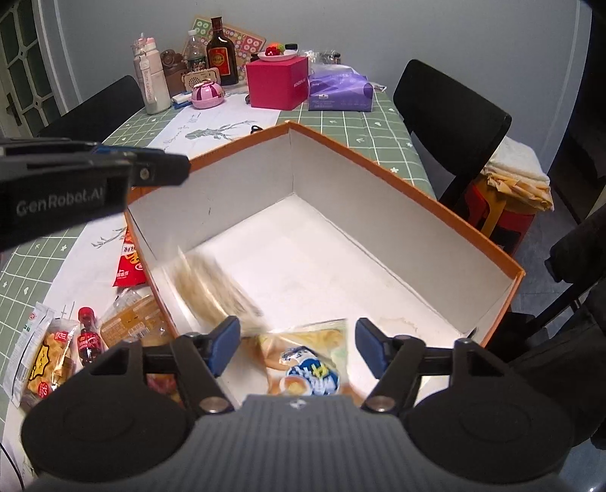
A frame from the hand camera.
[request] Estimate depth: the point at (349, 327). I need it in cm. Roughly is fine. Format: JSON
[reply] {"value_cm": 27}
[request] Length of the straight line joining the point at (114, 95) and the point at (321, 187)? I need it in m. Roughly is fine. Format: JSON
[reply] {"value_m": 0.83}
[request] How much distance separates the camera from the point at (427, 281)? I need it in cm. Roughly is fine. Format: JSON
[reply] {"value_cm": 26}
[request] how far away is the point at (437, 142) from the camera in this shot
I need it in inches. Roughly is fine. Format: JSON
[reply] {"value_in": 21}
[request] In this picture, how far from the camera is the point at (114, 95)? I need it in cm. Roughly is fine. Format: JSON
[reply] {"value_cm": 66}
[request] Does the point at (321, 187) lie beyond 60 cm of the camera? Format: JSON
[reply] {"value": false}
